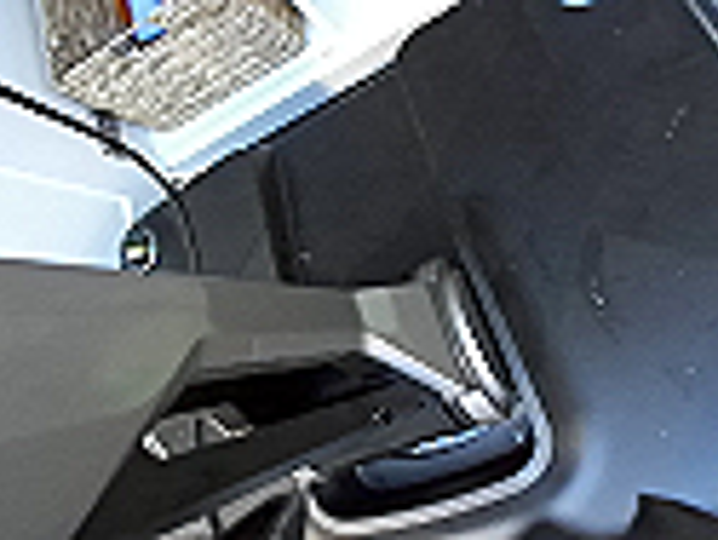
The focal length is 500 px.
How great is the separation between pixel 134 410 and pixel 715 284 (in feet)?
1.176

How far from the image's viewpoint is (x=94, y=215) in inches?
28.48

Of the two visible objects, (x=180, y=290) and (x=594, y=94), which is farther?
(x=594, y=94)

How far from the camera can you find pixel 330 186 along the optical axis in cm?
54.8

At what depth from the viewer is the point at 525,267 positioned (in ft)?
1.284

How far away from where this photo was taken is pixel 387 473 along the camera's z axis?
1.455ft

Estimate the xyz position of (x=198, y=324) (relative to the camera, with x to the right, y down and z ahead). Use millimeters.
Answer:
(-51, 17, 163)

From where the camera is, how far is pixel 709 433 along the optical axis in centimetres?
31.3

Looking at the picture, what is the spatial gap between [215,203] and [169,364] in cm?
45.8

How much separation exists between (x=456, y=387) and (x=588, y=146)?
224mm

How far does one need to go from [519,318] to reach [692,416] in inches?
5.11

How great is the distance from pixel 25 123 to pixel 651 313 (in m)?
0.749

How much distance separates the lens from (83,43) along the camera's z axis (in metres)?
0.761

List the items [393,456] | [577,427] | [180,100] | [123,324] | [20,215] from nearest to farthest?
[123,324] → [577,427] → [393,456] → [20,215] → [180,100]

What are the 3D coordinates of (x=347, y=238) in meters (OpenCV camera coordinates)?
(-0.011, -0.032, 0.514)

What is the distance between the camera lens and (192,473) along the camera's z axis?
0.496 feet

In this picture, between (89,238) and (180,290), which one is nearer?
(180,290)

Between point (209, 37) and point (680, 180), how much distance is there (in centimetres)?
59.6

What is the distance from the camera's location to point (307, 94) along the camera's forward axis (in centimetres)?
79.0

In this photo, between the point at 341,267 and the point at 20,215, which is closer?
the point at 341,267

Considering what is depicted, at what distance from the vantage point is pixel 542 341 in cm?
37.4

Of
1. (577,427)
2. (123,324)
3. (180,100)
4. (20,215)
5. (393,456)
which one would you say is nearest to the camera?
(123,324)

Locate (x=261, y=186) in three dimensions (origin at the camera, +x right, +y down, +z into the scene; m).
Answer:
(-0.106, -0.091, 0.556)
